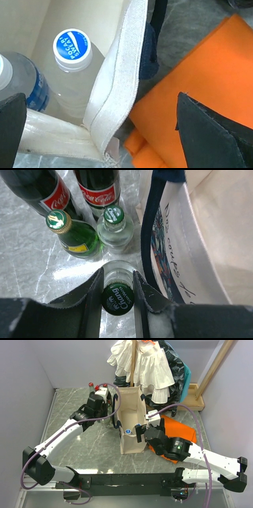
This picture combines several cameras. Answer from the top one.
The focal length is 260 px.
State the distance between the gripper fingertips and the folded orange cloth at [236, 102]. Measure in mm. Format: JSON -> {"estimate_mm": 295}
